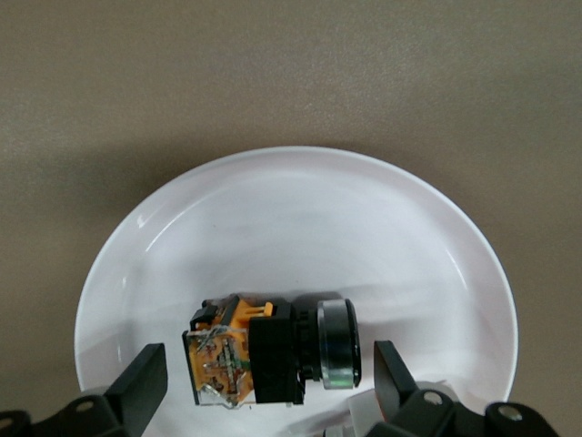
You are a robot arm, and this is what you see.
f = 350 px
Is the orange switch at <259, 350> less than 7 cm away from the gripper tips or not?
Yes
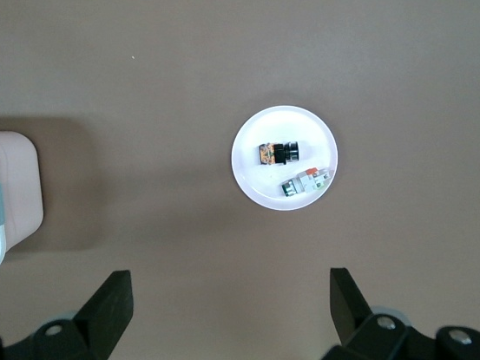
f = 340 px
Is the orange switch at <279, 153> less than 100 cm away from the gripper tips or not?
Yes
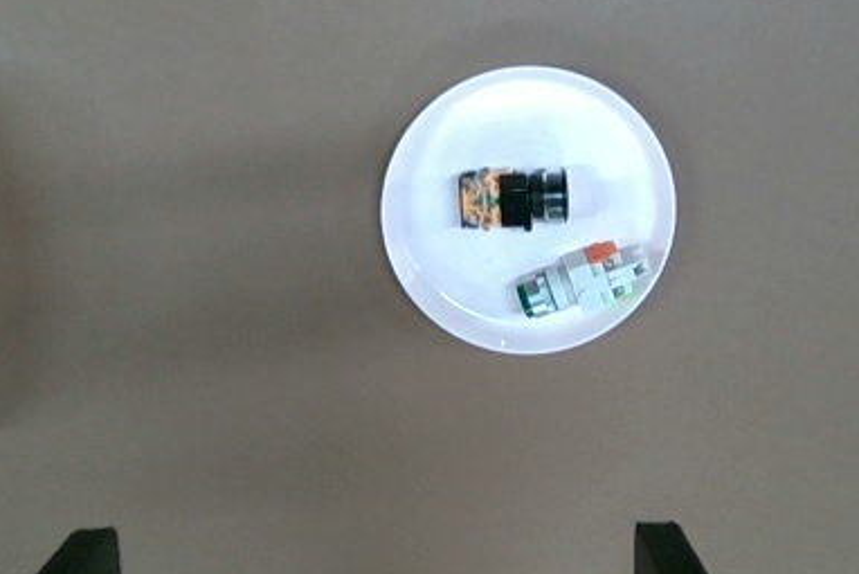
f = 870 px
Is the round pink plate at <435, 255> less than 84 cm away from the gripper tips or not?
Yes
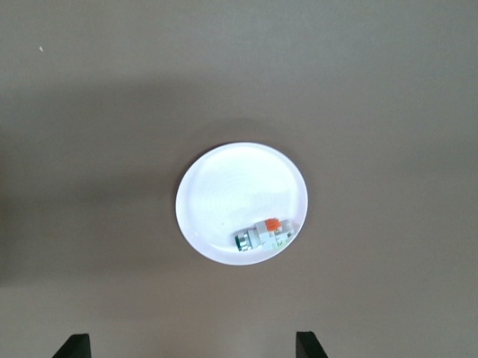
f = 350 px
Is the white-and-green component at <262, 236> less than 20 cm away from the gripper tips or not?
No
